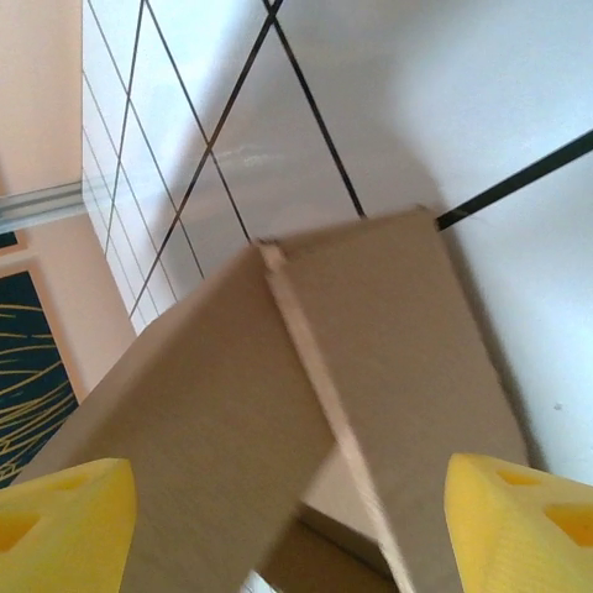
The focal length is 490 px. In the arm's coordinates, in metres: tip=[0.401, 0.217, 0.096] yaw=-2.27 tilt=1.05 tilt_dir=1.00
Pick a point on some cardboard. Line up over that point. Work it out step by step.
Cardboard: pixel (330, 334)
Where the gripper would land: (555, 343)
Offset right in the image: about -0.027 m
Offset up in the image: about 0.006 m
Image right, in the arm's axes = (cos(yaw), sin(yaw)) = (cos(-2.27), sin(-2.27)) = (-0.644, -0.765)
Image up, in the arm's axes = (-sin(yaw), cos(yaw)) = (0.765, -0.644)
Move = offset right * image right + offset up * image up = -0.027 * (-0.644, -0.765) + 0.006 * (0.765, -0.644) = (0.022, 0.017) m
New position = tip + move = (0.401, 0.217) + (0.022, 0.017) = (0.423, 0.234) m
Length of the move = sqrt(0.022^2 + 0.017^2) = 0.028 m
Lined up before moving (within 0.02 m)? 0.028 >= 0.02, so no
